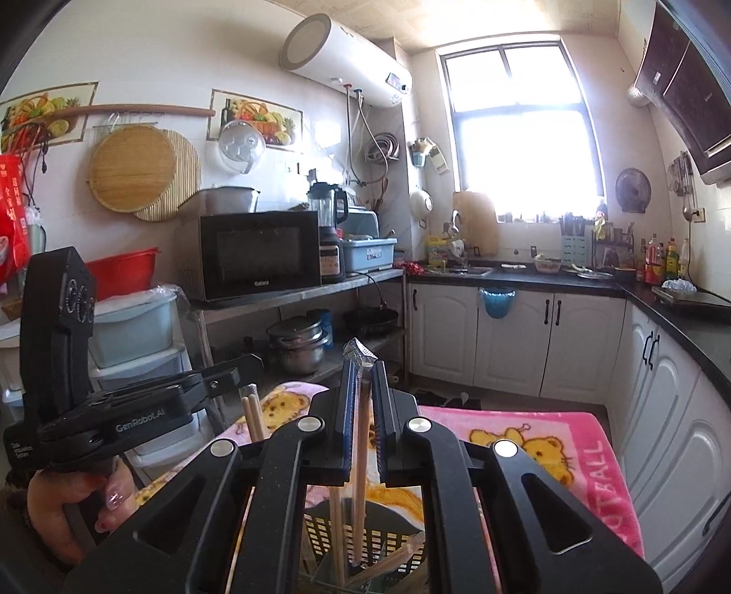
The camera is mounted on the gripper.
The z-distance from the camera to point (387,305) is one hundred seventy-three centimetres.
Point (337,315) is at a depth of one hundred sixty-nine centimetres.
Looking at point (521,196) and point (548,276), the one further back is point (521,196).
